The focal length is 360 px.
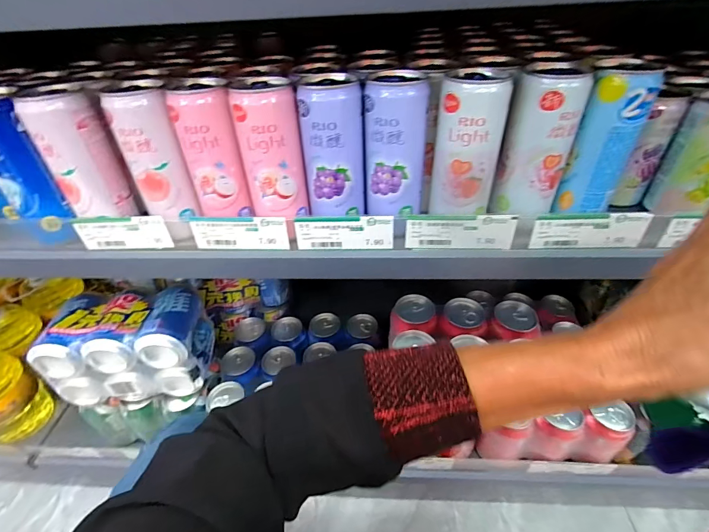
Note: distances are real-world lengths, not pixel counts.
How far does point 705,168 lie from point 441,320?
308mm

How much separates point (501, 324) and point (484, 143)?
25.9 centimetres

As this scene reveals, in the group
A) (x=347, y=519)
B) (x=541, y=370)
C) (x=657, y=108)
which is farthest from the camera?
(x=347, y=519)

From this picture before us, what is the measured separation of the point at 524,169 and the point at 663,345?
0.687 ft

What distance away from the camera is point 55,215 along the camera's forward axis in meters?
0.369

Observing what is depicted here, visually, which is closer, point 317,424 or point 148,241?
point 317,424

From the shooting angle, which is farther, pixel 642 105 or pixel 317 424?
pixel 642 105

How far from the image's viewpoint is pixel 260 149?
314 millimetres

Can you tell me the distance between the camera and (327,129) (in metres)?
0.305

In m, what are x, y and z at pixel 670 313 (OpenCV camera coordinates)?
(0.147, 0.022, 0.168)

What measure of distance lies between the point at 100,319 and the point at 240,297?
0.202m

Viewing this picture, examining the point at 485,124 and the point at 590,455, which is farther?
the point at 590,455

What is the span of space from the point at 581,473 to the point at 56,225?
0.736 metres

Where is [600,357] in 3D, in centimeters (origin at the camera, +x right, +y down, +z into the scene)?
(12.0, 4.4, 17.6)

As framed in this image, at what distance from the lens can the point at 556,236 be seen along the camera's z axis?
342mm

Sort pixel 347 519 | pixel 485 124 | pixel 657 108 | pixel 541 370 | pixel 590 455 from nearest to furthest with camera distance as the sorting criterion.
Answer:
pixel 541 370 < pixel 485 124 < pixel 657 108 < pixel 590 455 < pixel 347 519

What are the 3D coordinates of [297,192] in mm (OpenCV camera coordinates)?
(-55, -71, 349)

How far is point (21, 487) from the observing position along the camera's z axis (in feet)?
2.210

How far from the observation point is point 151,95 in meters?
0.310

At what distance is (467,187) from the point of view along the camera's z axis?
33.2cm

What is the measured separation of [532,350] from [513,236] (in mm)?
181

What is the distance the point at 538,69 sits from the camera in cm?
31.0

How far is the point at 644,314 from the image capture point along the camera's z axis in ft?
0.580
